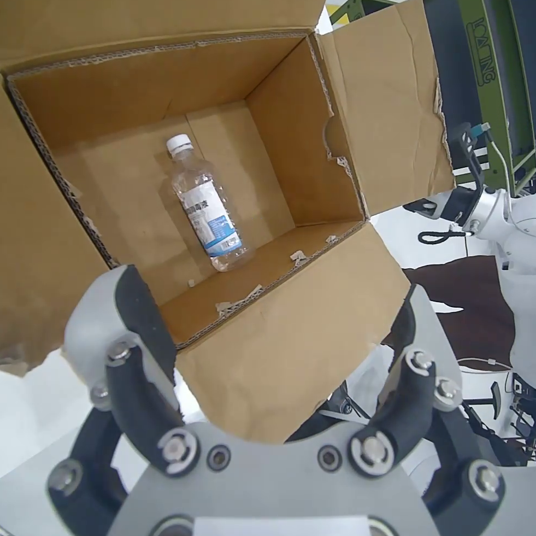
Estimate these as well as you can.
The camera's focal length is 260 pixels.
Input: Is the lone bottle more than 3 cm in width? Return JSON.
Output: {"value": true}
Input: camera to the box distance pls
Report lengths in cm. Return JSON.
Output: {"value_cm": 38.3}
